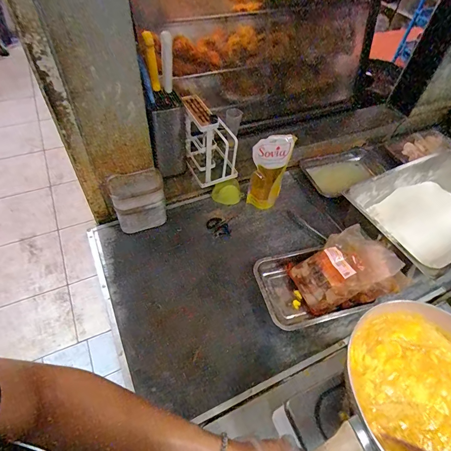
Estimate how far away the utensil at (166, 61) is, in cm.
75.4
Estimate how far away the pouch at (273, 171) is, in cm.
95.2
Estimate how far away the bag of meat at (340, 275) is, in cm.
80.5
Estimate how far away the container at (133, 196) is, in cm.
88.1
